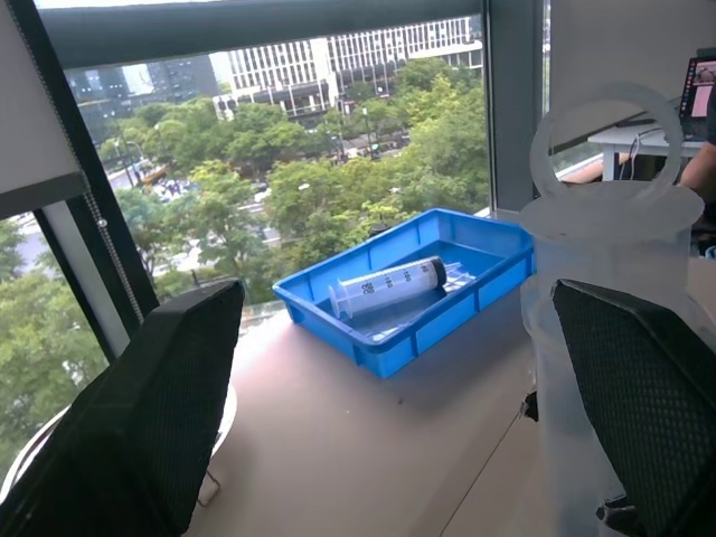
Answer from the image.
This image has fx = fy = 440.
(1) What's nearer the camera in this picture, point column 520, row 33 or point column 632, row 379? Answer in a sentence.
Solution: In the comparison between point column 520, row 33 and point column 632, row 379, the closer to the camera is point column 632, row 379.
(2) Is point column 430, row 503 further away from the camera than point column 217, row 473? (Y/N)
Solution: N
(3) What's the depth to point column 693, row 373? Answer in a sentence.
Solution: The camera sees point column 693, row 373 at a depth of 0.061 metres.
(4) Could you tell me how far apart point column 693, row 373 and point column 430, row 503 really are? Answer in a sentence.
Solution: The distance from point column 693, row 373 to point column 430, row 503 is 0.318 metres.
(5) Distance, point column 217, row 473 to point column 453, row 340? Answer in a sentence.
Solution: Between point column 217, row 473 and point column 453, row 340, the distance is 0.281 metres.
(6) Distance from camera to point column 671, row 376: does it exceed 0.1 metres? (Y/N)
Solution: N
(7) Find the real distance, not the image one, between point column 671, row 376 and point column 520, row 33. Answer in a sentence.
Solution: The distance of point column 671, row 376 from point column 520, row 33 is about 1.108 metres.
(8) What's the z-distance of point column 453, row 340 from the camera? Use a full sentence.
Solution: The camera's distance to point column 453, row 340 comes out to 0.517 metres.
